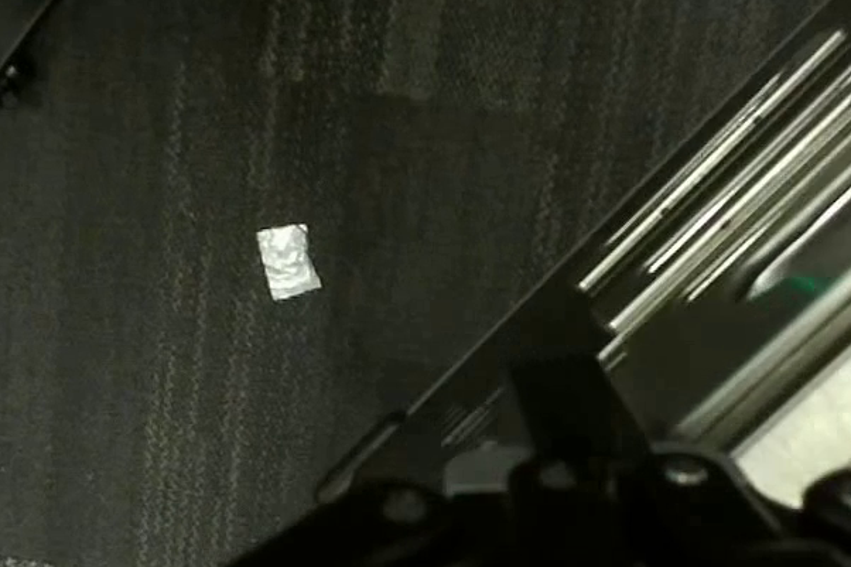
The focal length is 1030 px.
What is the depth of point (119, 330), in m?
1.018
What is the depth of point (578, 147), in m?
0.945
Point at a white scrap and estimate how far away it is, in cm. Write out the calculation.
Position in the image: (289, 265)
Opposite edges: (279, 227), (297, 295)
Apparent size = sqrt((297 - 279)^2 + (295 - 227)^2) = 70 px
True size: about 6.7 cm
Depth = focal length * true size / apparent size = 1030 * 6.7 / 70 = 98.6 cm
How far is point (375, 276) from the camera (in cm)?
98.6
